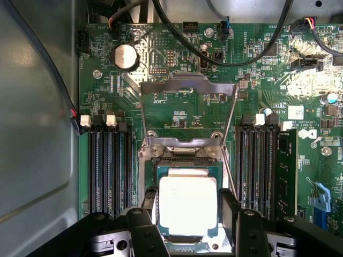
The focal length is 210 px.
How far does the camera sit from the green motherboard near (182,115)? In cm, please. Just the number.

17.9

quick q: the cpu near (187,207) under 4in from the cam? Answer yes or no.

no

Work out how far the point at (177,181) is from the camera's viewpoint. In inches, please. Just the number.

5.7

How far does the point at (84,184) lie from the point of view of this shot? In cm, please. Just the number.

18.0

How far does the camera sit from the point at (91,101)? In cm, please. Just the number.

18.1

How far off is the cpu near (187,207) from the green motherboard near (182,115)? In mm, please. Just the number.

74

